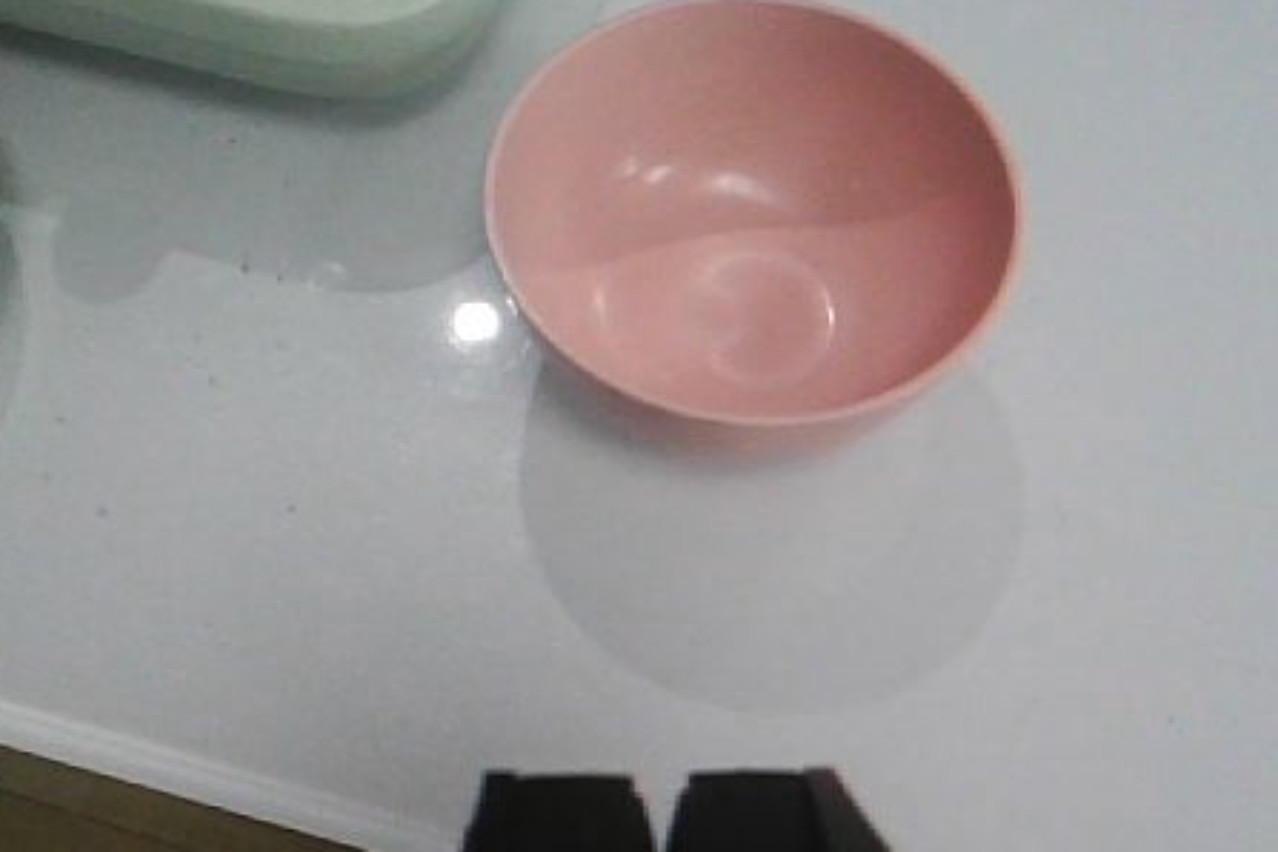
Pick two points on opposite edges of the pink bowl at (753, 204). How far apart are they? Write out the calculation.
True span ≈ 13.4 cm
Opposite edges: (487, 211), (1016, 211)
Apparent span = 1016 − 487 = 529 px
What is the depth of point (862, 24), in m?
0.373
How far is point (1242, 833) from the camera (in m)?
0.343
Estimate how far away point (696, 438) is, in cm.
32.9
